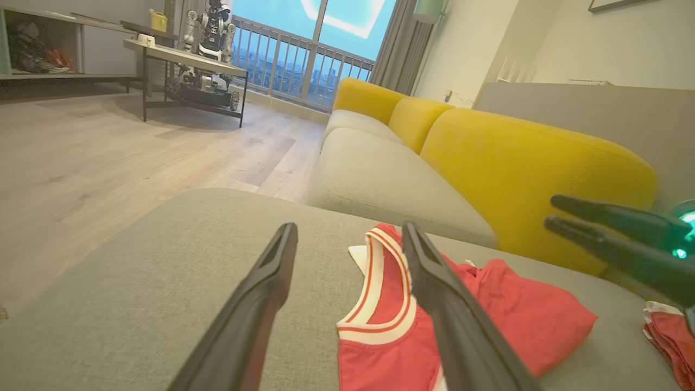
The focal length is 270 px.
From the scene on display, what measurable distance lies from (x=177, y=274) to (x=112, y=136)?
1630 millimetres

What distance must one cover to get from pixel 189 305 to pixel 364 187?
1.856 ft

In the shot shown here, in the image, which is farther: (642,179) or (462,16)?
(462,16)

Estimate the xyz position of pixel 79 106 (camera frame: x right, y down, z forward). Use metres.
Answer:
(-1.751, -0.660, 1.638)

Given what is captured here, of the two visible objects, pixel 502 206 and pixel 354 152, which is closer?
pixel 502 206

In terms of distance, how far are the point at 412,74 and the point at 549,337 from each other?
3829 mm

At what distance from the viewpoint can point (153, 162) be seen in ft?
4.20

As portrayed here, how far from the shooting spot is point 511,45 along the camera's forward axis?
67.73 inches

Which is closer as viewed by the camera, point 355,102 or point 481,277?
point 481,277

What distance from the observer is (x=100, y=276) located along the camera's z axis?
0.26m

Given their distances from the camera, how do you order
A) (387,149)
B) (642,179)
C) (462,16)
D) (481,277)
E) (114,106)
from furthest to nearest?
(462,16) → (114,106) → (387,149) → (642,179) → (481,277)

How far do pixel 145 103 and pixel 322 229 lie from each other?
1.95m

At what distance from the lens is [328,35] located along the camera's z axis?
3601 mm

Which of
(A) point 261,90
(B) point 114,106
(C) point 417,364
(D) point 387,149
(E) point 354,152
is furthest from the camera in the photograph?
(A) point 261,90

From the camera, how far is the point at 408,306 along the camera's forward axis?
0.31 metres

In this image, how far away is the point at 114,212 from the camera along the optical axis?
894 millimetres

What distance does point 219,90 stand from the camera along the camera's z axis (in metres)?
2.73

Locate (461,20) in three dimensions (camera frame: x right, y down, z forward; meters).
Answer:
(1.077, -1.779, 2.473)

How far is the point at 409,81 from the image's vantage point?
3.58m

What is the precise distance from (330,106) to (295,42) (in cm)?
95.6

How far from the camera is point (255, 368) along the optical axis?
0.06m

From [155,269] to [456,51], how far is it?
285.4 centimetres

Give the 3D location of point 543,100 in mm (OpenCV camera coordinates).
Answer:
(940, -514, 1247)
